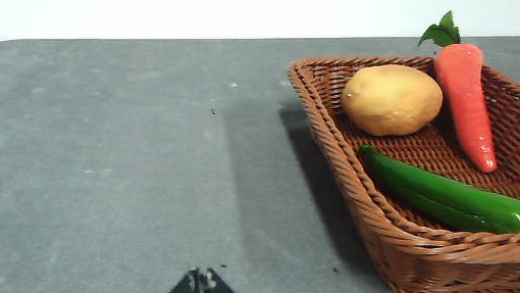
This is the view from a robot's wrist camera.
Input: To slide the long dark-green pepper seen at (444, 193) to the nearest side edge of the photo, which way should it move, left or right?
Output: Right
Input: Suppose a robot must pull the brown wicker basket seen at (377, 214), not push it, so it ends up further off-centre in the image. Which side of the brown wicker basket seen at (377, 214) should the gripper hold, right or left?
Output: Right
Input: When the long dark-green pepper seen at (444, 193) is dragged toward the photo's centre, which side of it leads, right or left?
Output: Left
